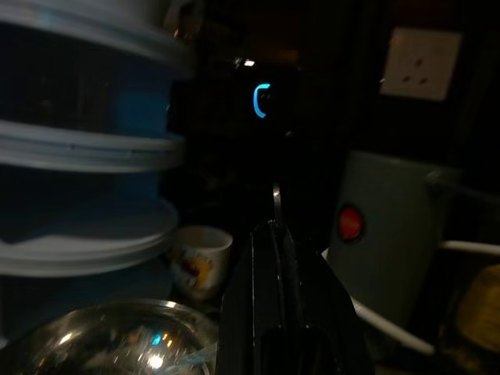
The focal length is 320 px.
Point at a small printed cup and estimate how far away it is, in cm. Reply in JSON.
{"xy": [200, 257], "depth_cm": 41.4}
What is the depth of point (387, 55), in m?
0.41
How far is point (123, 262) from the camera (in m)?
0.31
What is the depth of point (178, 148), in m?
0.37
